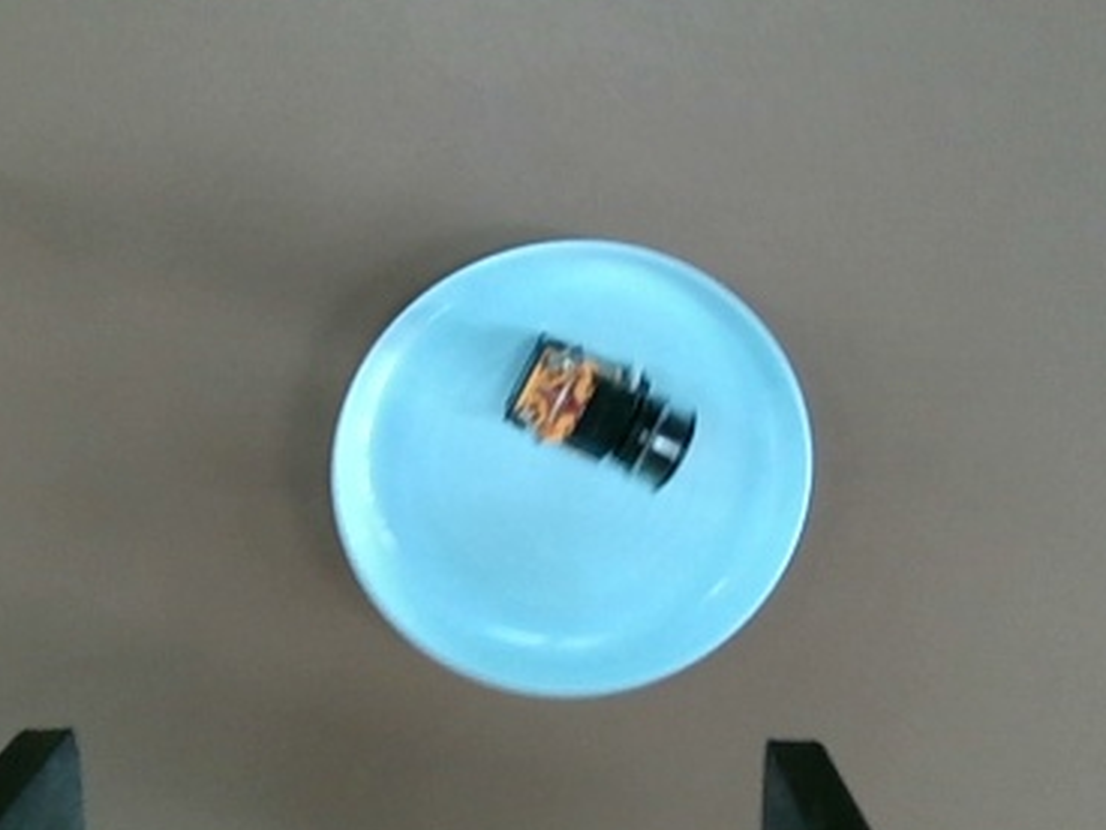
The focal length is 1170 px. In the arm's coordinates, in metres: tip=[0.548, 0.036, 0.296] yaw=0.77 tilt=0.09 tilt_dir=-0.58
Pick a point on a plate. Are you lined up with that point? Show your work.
Plate: at (545, 572)
Spot straight below the gripper: (457, 347)
Offset right in the picture: about 0.033 m
Offset up in the picture: about -0.095 m
Picture right, in the arm's axes = (cos(yaw), sin(yaw)) = (cos(0.77), sin(0.77)) = (0.718, 0.696)
Picture up, in the arm's axes = (-sin(yaw), cos(yaw)) = (-0.696, 0.718)
Move = offset right * picture right + offset up * picture up = 0.033 * (0.718, 0.696) + (-0.095) * (-0.696, 0.718) = (0.090, -0.045) m
Target = tip + move = (0.548, 0.036) + (0.090, -0.045) = (0.638, -0.009) m
Length of the move = sqrt(0.090^2 + (-0.045)^2) = 0.101 m
Lined up (within 0.02 m)? 0.101 >= 0.02, so no
